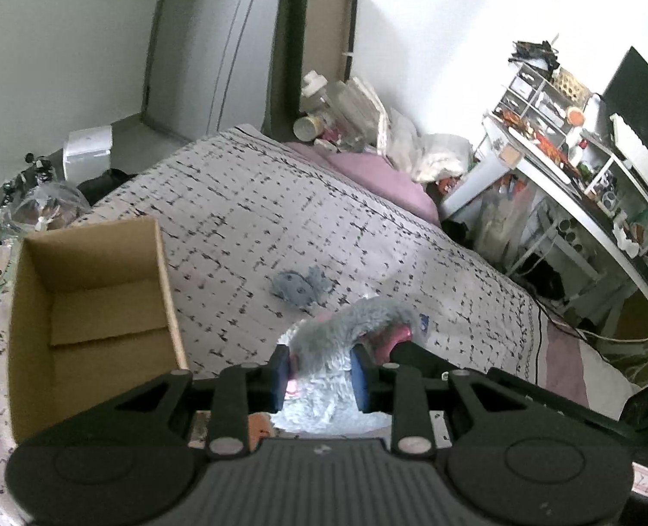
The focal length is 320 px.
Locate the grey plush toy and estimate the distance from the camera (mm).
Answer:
(346, 328), 150 mm

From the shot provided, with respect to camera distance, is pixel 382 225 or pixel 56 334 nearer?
pixel 56 334

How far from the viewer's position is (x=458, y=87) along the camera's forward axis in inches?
31.97

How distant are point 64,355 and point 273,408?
291mm

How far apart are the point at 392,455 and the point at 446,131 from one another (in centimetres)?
103.5

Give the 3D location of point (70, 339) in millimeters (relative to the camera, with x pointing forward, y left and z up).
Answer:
(250, 264, -77)

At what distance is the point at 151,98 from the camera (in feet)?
4.09

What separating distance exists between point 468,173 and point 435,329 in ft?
1.34

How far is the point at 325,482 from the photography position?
0.05 meters

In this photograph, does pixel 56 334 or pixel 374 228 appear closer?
pixel 56 334

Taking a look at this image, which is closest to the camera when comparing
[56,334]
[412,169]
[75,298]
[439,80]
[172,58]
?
[56,334]

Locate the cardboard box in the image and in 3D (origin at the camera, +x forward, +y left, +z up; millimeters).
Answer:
(87, 298), at (286, 263, -37)

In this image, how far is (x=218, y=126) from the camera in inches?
48.33

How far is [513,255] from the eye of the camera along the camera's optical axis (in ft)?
2.88

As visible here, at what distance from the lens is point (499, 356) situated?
43.0 cm

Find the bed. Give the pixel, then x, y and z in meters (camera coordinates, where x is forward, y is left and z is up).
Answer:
[247,212], at (0.458, 0.112, 0.074)

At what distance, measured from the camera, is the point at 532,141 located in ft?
2.01

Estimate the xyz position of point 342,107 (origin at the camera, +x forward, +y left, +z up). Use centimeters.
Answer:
(72.1, -4.6, 38.1)

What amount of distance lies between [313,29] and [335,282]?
2.087ft

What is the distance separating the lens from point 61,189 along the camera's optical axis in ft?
2.62
